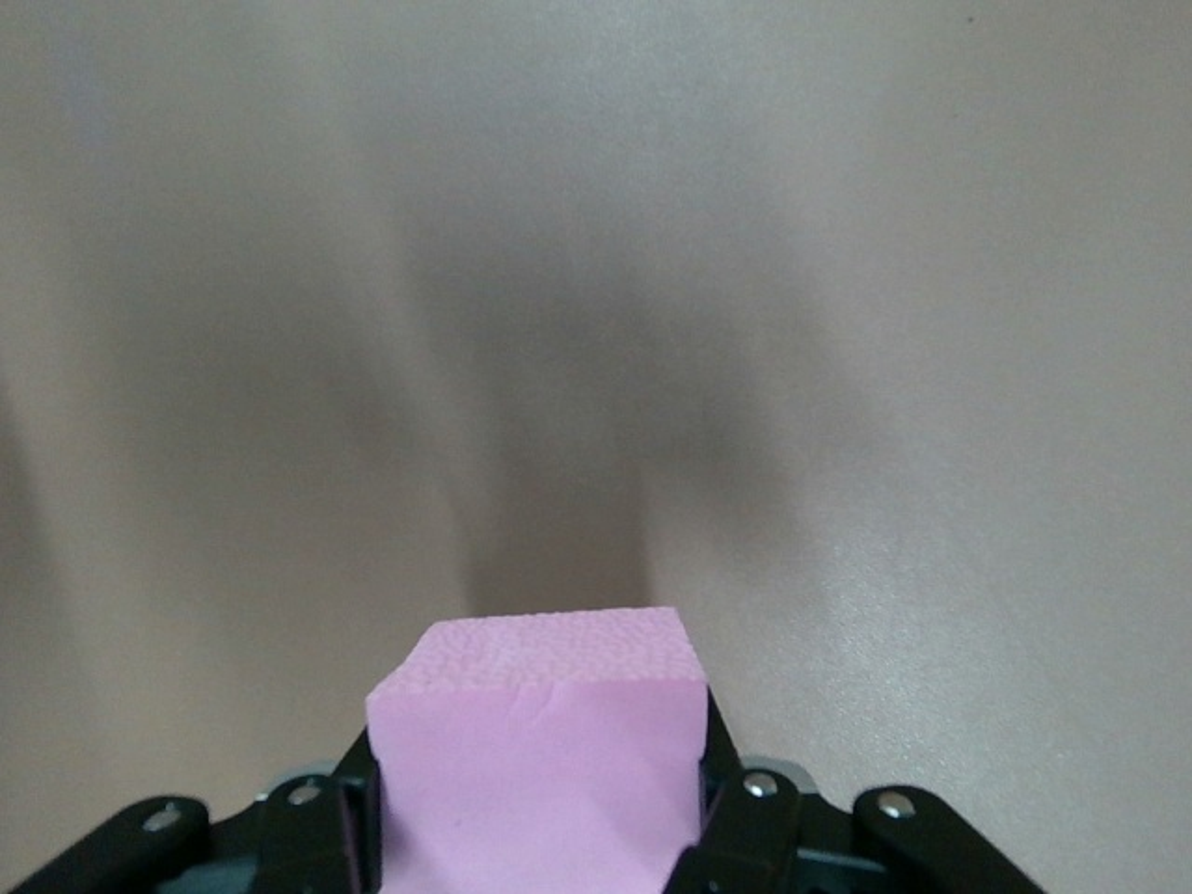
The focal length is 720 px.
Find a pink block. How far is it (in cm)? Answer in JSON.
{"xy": [535, 736], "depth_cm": 11.9}
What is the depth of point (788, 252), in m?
0.23
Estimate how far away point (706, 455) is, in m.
0.24
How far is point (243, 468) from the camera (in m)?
0.27
